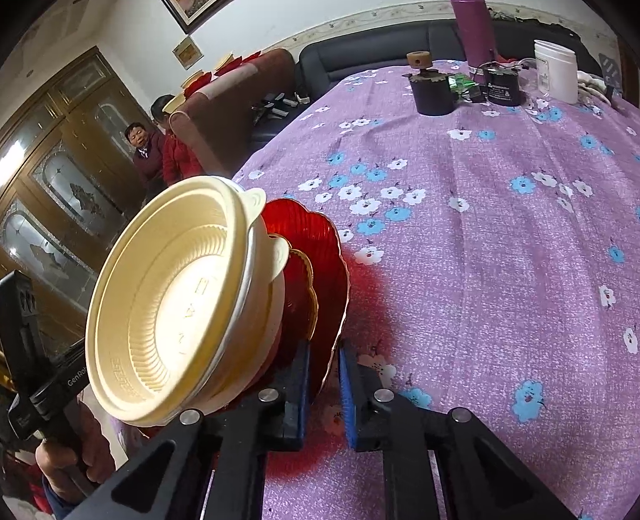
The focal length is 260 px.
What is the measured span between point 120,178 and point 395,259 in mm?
3187

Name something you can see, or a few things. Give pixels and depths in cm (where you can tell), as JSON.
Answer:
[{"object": "white jar", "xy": [554, 70]}, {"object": "purple flowered tablecloth", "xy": [490, 249], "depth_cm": 15.1}, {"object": "black jar", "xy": [501, 88]}]

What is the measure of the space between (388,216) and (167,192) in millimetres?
171

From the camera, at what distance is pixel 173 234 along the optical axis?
0.164 meters

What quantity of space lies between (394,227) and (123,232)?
21.3 centimetres

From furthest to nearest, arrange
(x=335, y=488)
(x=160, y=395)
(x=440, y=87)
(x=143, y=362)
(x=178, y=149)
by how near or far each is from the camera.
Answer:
(x=178, y=149), (x=440, y=87), (x=143, y=362), (x=335, y=488), (x=160, y=395)

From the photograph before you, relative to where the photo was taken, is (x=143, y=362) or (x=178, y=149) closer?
(x=143, y=362)

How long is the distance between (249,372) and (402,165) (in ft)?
0.762

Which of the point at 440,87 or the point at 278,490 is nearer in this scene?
the point at 278,490

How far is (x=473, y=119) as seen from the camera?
9.73 inches

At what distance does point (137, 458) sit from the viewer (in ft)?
0.128

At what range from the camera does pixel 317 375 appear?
10.8 cm

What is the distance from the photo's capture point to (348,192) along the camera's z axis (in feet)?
0.805

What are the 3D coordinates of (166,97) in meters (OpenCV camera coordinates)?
(-0.896, -0.983, 1.080)

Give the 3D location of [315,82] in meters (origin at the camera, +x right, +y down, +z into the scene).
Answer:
(-0.030, -1.094, 1.294)

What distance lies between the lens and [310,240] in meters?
0.164

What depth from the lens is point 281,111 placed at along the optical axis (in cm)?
122.9

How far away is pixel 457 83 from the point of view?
0.283 meters
